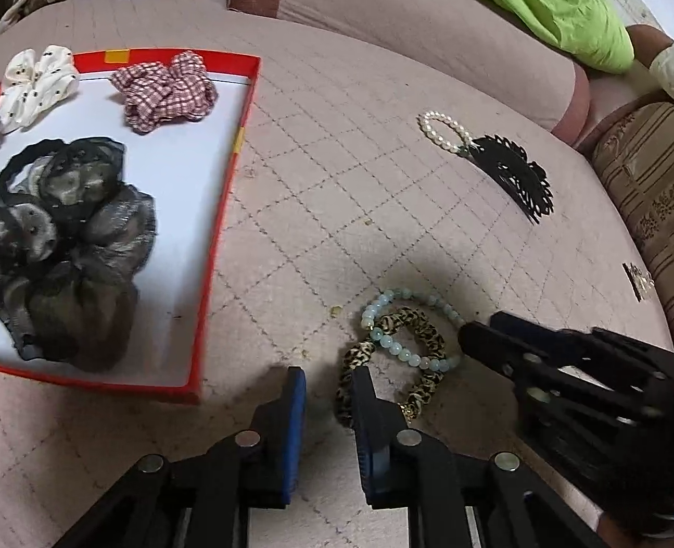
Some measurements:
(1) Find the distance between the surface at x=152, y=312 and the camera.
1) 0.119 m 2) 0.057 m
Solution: 1)
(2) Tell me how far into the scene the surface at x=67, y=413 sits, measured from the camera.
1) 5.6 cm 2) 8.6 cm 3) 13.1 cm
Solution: 2)
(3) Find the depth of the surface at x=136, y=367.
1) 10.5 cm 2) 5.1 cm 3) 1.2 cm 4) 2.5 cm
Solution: 1)
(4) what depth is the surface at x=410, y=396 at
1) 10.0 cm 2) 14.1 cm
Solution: 2)
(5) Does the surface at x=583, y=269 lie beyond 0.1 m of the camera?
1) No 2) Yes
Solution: 2)
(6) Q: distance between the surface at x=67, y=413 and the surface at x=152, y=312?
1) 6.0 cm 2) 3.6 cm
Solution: 1)
